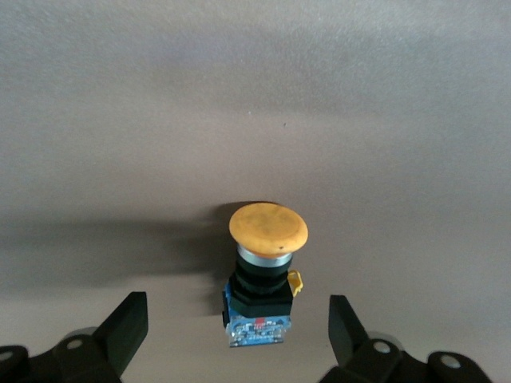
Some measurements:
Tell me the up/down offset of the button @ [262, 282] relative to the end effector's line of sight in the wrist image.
up 1.9 centimetres
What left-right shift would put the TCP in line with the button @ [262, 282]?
right 1.2 centimetres
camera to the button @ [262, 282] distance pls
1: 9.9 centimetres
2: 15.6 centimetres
2: 15.6 centimetres
